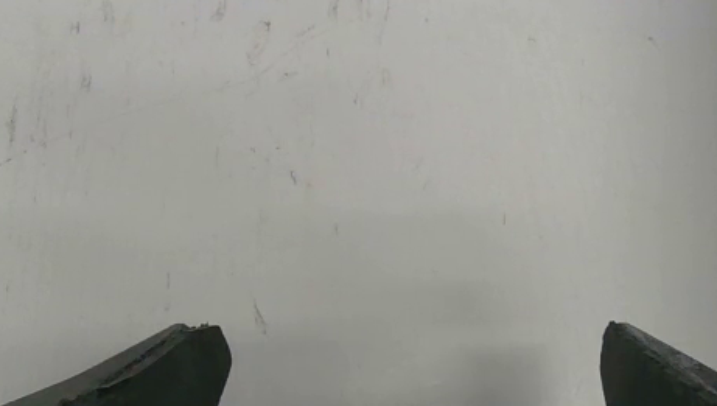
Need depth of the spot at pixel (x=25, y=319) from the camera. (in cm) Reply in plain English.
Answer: The scene depth at the spot at pixel (x=25, y=319) is 19.4 centimetres.
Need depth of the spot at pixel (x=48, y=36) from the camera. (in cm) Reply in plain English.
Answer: The scene depth at the spot at pixel (x=48, y=36) is 22.6 centimetres.
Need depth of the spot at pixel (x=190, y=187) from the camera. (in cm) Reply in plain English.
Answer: The scene depth at the spot at pixel (x=190, y=187) is 20.6 centimetres.
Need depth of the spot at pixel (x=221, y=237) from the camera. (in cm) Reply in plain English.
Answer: The scene depth at the spot at pixel (x=221, y=237) is 20.0 centimetres.
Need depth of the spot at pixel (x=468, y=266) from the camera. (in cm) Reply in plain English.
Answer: The scene depth at the spot at pixel (x=468, y=266) is 19.4 centimetres.
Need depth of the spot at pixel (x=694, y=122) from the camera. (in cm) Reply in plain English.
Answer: The scene depth at the spot at pixel (x=694, y=122) is 20.9 centimetres.
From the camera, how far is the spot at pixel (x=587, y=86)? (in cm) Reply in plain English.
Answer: The spot at pixel (x=587, y=86) lies at roughly 21.4 centimetres from the camera.
